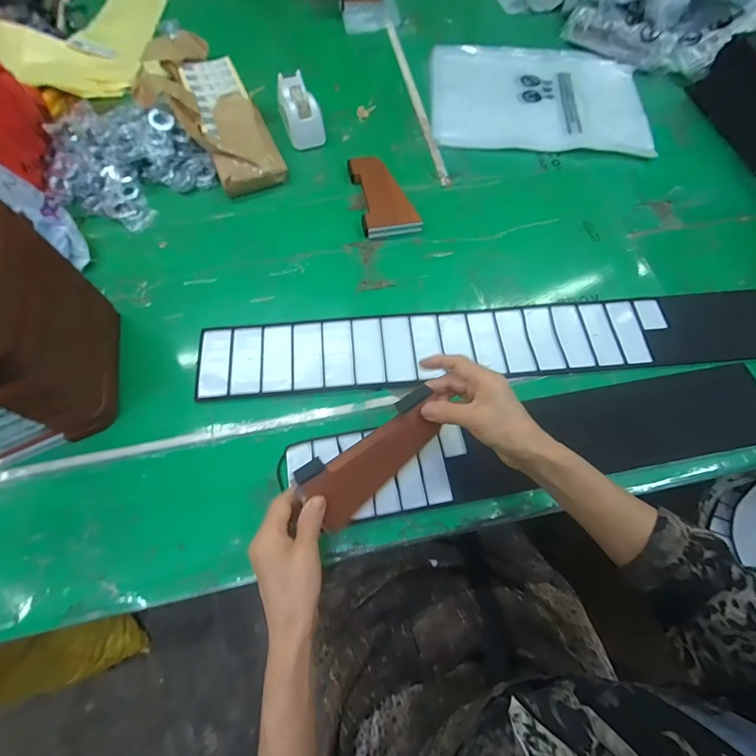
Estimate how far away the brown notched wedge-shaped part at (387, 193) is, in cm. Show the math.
Edge pixels: (370, 156), (391, 236)
Physical size ≈ 12.3 cm
Apparent size = √((391 - 370)² + (236 - 156)²) = 83 px
Focal length ≈ 370 px
Distance = focal length × physical size / apparent size = 370 × 12.3 / 83 = 54.8 cm
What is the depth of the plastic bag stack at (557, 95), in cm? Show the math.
Edge pixels: (430, 96), (643, 106)
Physical size ≈ 38.0 cm
Apparent size = √((643 - 430)² + (106 - 96)²) = 213 px
Distance = focal length × physical size / apparent size = 370 × 38.0 / 213 = 66.0 cm
